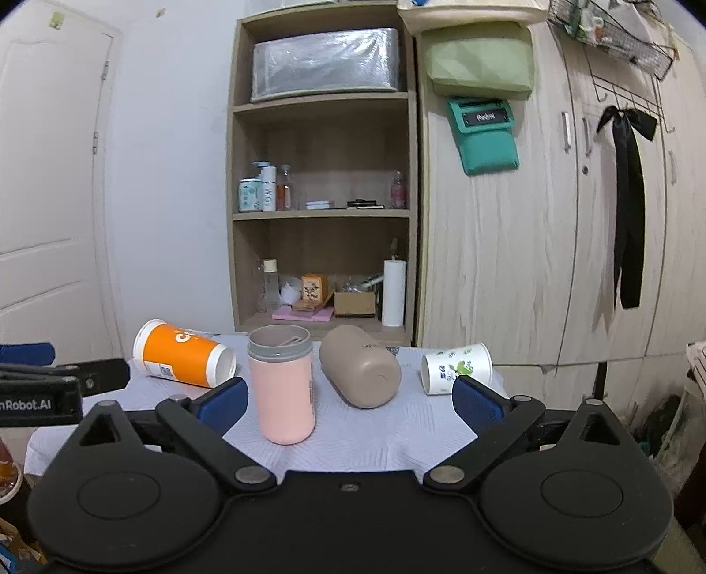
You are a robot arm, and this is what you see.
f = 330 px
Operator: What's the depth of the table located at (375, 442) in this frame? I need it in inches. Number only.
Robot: 12.7
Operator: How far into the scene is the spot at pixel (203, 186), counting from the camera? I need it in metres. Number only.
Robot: 1.151
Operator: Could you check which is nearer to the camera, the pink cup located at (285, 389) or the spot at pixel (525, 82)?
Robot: pink cup located at (285, 389)
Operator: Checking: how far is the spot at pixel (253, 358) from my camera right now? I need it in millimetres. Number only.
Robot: 285
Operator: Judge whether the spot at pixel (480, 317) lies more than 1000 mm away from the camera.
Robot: no
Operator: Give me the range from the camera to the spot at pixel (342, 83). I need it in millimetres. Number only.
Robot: 675
